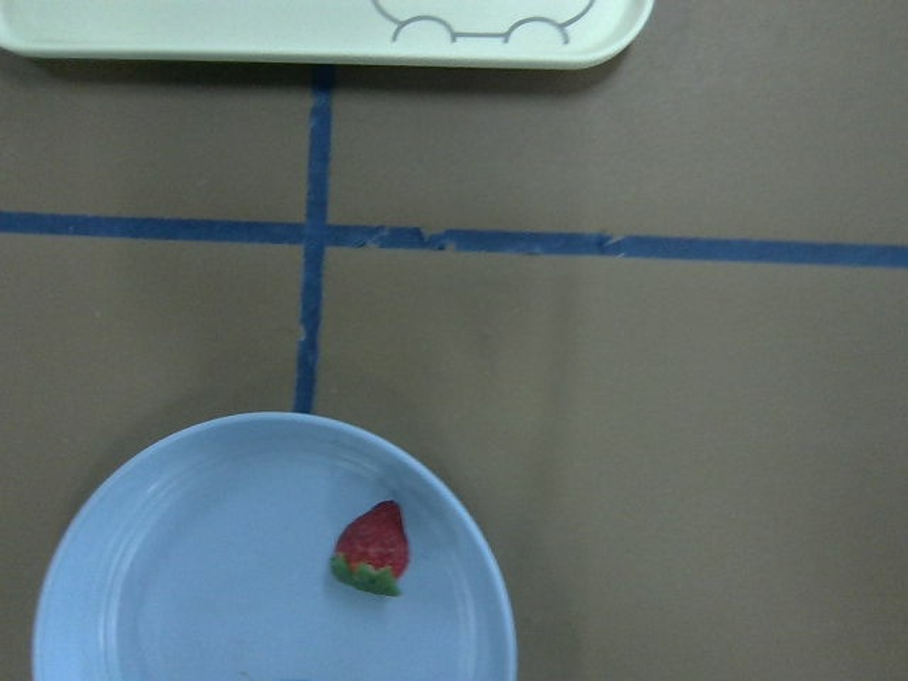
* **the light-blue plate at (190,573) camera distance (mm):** 292
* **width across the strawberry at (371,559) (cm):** 3.0
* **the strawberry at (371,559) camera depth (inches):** 11.0
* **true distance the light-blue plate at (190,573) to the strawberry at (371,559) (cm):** 8.4
